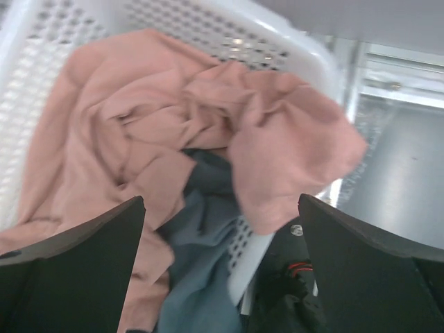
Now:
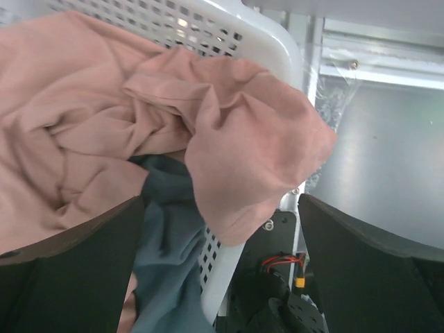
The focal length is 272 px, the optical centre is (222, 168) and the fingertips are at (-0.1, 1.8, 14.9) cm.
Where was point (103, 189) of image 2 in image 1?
[156, 173]
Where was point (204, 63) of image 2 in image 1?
[253, 75]
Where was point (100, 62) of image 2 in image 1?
[167, 69]
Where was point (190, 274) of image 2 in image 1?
[220, 259]
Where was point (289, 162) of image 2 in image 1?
[319, 162]
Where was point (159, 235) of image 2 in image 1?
[198, 218]
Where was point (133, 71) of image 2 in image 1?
[192, 79]
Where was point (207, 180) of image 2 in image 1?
[246, 170]
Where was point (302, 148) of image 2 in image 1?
[331, 150]
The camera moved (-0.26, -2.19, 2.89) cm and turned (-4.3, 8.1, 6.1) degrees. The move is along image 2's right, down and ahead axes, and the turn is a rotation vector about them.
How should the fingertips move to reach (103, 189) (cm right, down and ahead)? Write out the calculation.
Same point in image 1: (156, 173)
Lens distortion: small
Without the rotation = (156, 173) rotated by (4.3, -8.1, -6.1) degrees = (113, 162)
Parallax in y = 162 - 189 = -27 px
Pixels from centre = 162 - 168 = -6 px
Depth = (focal length * move down - pixels from centre * move ahead) / parallax = (272 * (-2.19) - (-6) * 2.89) / (-27) = (-595.68 - (-17.34)) / (-27) = -578.34 / (-27) = 21.4 cm
Right of the camera = (x - centre x) * depth / focal length = (103 - 222) * 21.4 / 272 = -9.4 cm
Down from the camera = (y - centre y) * depth / focal length = (189 - 168) * 21.4 / 272 = 1.7 cm
Offset = (right, down, depth) - fingertips = (-9.4, 1.7, 21.4) - (-0.1, 1.8, 14.9) = (-9.3, -0.1, 6.5) cm
If I closed now, would that point be between the fingertips? no
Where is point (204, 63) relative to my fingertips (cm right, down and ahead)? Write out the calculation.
Same point in image 1: (253, 75)
Lens distortion: small
Without the rotation = (253, 75) rotated by (4.3, -8.1, -6.1) degrees = (203, 51)
Parallax in y = 51 - 63 = -12 px
Pixels from centre = 51 - 168 = -117 px
Depth = (focal length * move down - pixels from centre * move ahead) / parallax = (272 * (-2.19) - (-117) * 2.89) / (-12) = (-595.68 - (-338.13)) / (-12) = -257.55 / (-12) = 21.5 cm
Right of the camera = (x - centre x) * depth / focal length = (204 - 222) * 21.5 / 272 = -1.4 cm
Down from the camera = (y - centre y) * depth / focal length = (63 - 168) * 21.5 / 272 = -8.3 cm
Offset = (right, down, depth) - fingertips = (-1.4, -8.3, 21.5) - (-0.1, 1.8, 14.9) = (-1.3, -10.1, 6.6) cm
If I closed now, would that point be between the fingertips? no
